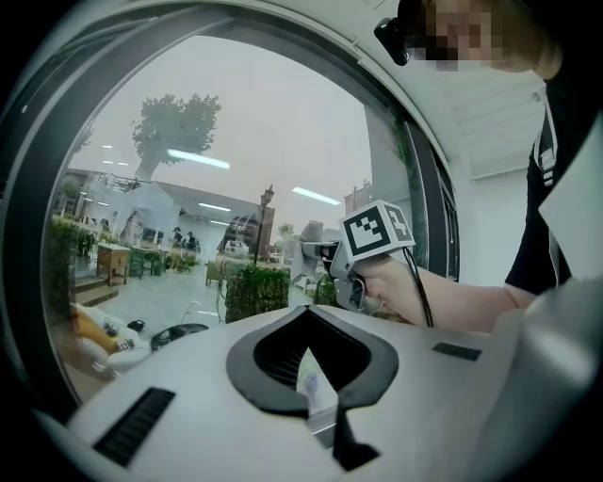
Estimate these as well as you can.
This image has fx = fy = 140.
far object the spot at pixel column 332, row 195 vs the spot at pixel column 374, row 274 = The spot at pixel column 332, row 195.
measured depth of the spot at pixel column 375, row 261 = 19.1 cm.
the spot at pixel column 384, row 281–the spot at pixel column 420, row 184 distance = 106.2 cm.
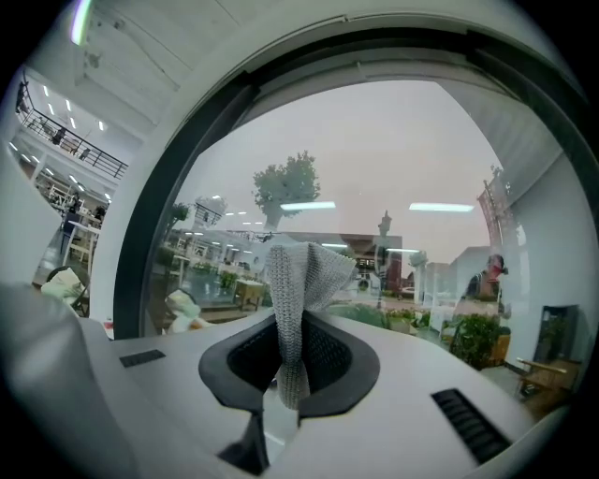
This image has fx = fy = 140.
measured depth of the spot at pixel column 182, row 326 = 103.3 cm.
